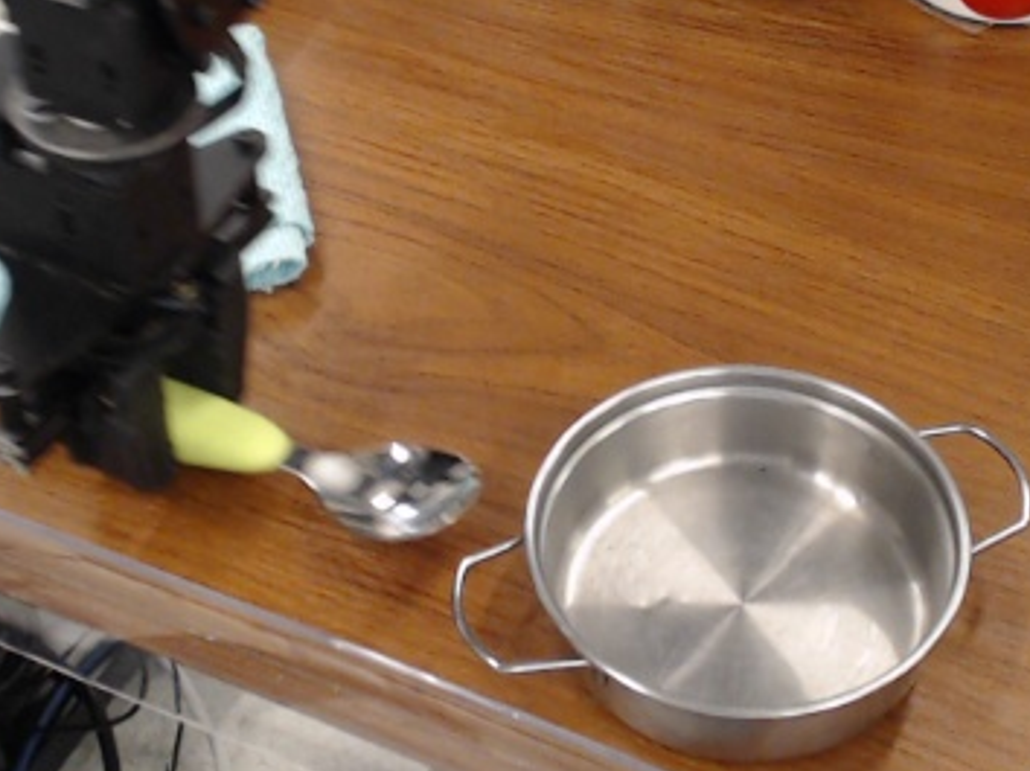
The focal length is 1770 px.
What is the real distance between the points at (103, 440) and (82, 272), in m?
0.053
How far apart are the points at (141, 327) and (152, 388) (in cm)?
1.6
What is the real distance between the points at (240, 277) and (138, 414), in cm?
4.5
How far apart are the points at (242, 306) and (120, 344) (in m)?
0.039
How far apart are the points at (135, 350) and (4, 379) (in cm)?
3.9
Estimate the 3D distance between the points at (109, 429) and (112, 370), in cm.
1.8
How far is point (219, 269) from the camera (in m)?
0.440
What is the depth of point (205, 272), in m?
0.439
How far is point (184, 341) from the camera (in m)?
0.460
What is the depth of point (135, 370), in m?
0.412
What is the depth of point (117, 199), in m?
0.386
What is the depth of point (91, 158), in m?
0.373
